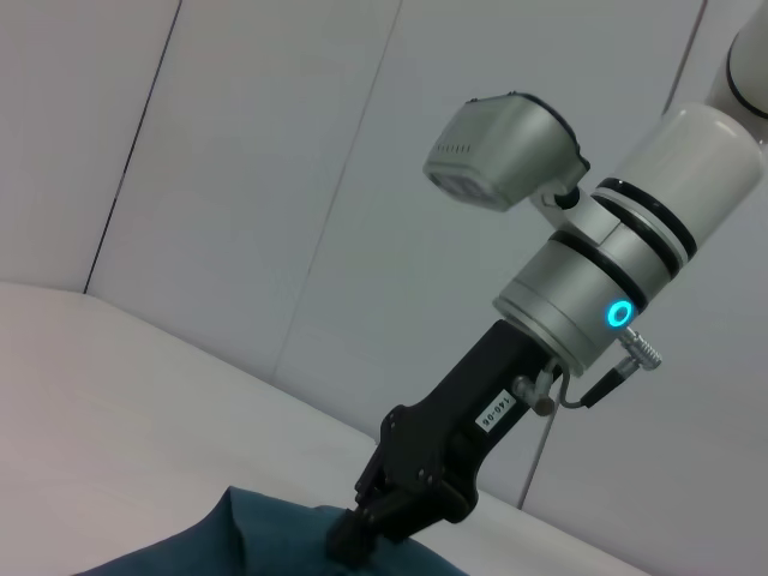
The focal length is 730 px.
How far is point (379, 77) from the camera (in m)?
1.026
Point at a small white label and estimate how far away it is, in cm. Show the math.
Location: (499, 407)
Opposite edges: (480, 426), (510, 396)
Size in pixels = √((510 - 480)² + (426 - 396)²) = 42 px
Actual size ≈ 2.4 cm
Distance = focal length × actual size / size in pixels = 730 × 2.4 / 42 = 41.7 cm
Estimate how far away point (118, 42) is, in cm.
112.2
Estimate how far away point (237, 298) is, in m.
1.097
